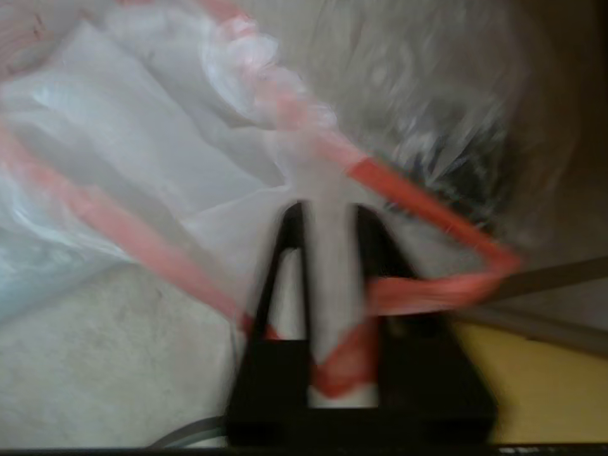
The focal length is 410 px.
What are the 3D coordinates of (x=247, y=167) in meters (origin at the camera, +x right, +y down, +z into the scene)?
(-0.052, -0.056, 0.381)

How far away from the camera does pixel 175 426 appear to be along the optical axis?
40.4 centimetres

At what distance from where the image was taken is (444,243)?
1.608 ft

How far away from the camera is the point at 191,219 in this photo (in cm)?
37.1

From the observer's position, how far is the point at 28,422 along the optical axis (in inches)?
14.47

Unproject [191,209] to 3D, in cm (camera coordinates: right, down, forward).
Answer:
(-10.2, -1.7, 37.2)

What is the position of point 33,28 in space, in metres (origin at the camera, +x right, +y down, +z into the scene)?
(-0.247, -0.183, 0.369)

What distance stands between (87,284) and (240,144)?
19.6 cm

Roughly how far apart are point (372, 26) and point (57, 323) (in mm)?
426

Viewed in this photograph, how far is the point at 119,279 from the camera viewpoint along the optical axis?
390 mm

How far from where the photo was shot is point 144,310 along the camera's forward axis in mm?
397

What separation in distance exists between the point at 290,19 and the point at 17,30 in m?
0.256

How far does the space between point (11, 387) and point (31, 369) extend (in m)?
0.022

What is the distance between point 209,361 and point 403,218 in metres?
0.266

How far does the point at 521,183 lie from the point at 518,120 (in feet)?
0.230

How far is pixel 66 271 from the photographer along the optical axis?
37.0 cm

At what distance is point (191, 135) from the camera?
36.0 cm

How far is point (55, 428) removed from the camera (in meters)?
0.374
